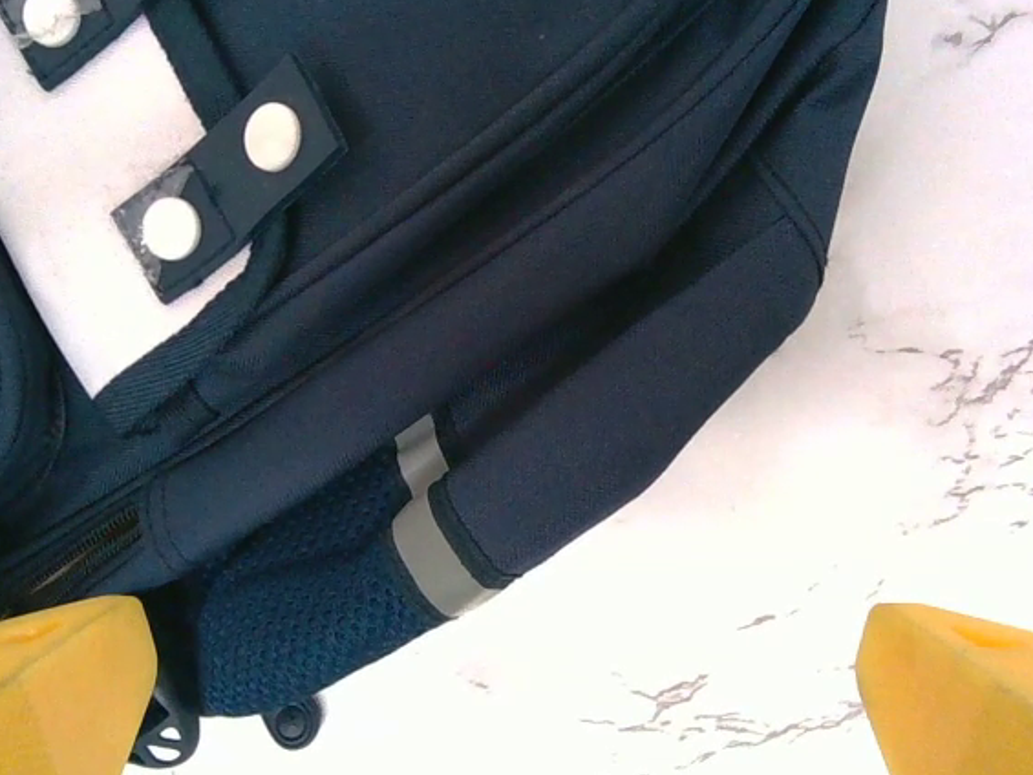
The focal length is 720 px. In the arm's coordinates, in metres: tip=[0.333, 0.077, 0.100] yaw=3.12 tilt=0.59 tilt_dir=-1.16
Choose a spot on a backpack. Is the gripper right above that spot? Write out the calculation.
Backpack: pixel (357, 245)
Going straight down, the gripper lands at: (605, 523)
Offset right in the image ≈ -0.029 m
Offset up in the image ≈ 0.055 m
Image right, in the arm's axes = (cos(yaw), sin(yaw)) = (cos(3.12), sin(3.12)) = (-1.000, 0.022)
Image up, in the arm's axes = (-sin(yaw), cos(yaw)) = (-0.022, -1.000)
Move = offset right * image right + offset up * image up = -0.029 * (-1.000, 0.022) + 0.055 * (-0.022, -1.000) = (0.028, -0.056) m
Target = tip + move = (0.333, 0.077) + (0.028, -0.056) = (0.361, 0.021) m
Length of the move = sqrt(0.028^2 + (-0.056)^2) = 0.063 m
Lined up (within 0.02 m)? 0.063 >= 0.02, so no
